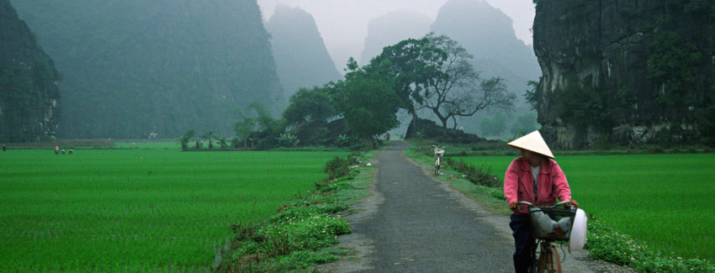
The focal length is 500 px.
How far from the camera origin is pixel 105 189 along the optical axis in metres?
18.9

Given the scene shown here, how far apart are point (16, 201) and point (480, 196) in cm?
1424

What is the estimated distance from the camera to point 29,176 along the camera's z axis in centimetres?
2492

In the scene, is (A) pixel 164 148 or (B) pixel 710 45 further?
(A) pixel 164 148

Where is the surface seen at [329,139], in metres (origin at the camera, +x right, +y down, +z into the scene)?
(-3.99, 0.36, 70.19)

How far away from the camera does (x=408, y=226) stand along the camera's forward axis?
9.45 metres

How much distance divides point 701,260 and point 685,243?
1.95m

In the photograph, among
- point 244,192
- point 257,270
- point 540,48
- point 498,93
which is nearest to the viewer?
point 257,270

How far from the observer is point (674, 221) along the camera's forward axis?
9891 millimetres

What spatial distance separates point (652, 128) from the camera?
4669cm

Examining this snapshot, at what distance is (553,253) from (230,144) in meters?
77.1

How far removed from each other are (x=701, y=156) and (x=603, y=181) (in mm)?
20257

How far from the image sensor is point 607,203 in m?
12.9

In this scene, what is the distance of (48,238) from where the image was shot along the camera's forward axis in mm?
9508

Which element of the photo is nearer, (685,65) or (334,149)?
(685,65)

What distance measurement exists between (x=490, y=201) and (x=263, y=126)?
223 feet

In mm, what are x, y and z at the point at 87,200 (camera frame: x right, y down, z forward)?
(-8468, 2002, 15516)

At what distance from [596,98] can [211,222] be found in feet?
161

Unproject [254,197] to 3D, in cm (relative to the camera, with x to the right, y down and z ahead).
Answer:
(-325, 194, 1562)

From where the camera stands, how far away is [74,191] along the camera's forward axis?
18.0 meters

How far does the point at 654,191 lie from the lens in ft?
50.2

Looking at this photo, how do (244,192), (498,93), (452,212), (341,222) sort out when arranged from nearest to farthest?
1. (341,222)
2. (452,212)
3. (244,192)
4. (498,93)

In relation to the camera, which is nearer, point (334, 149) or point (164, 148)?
point (334, 149)
